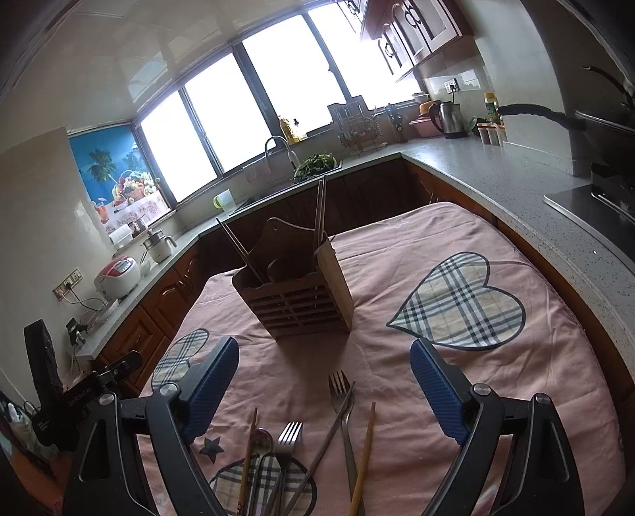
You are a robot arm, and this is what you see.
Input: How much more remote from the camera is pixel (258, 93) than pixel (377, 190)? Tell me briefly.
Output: Relative to pixel (377, 190), pixel (258, 93) is further back by 0.31 metres.
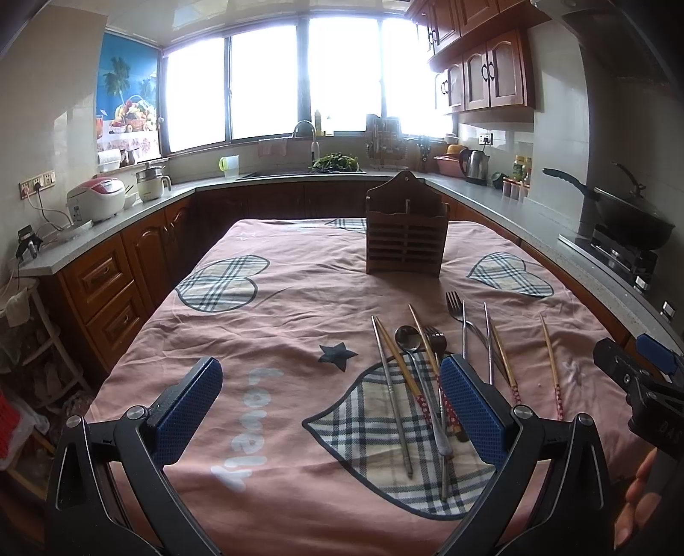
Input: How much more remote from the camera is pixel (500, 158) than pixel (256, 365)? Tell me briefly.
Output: Relative to pixel (256, 365), pixel (500, 158) is further back by 1.03 metres.
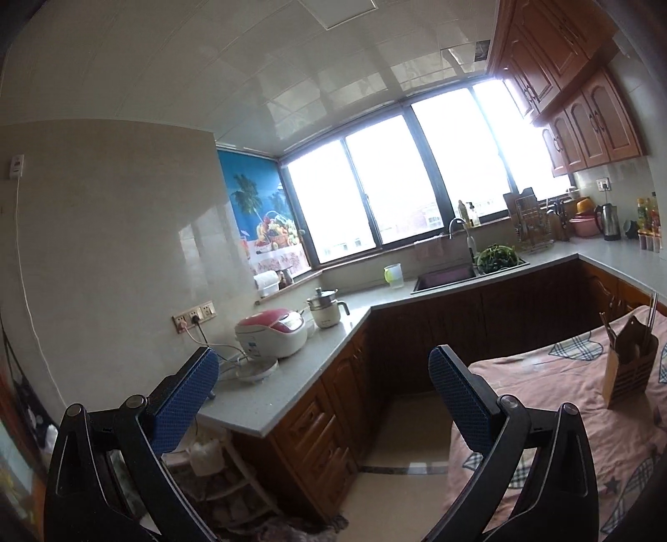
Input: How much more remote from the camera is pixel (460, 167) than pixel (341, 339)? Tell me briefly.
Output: Relative to pixel (341, 339), pixel (460, 167) is further back by 0.56 metres.
